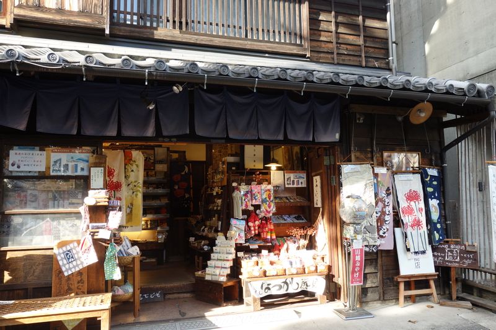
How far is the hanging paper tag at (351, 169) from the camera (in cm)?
734.0
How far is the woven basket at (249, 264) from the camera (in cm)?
743.4
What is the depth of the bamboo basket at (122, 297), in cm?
661.3
